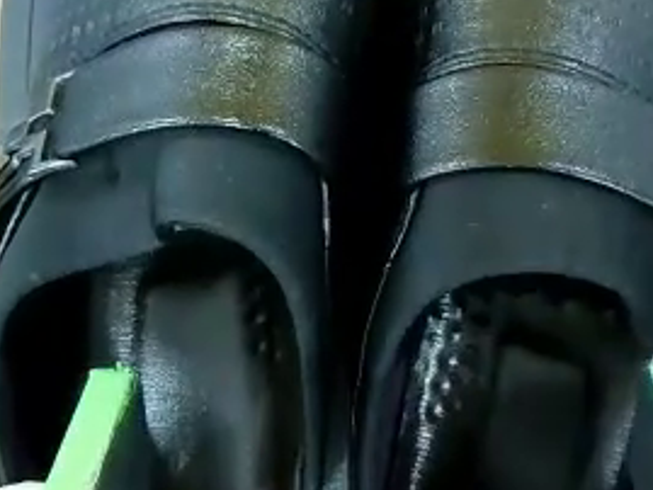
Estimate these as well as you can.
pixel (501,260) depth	13.7 cm.
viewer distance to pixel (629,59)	15.0 cm.
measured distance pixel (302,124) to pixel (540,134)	4.2 cm.
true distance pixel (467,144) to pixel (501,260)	2.2 cm.
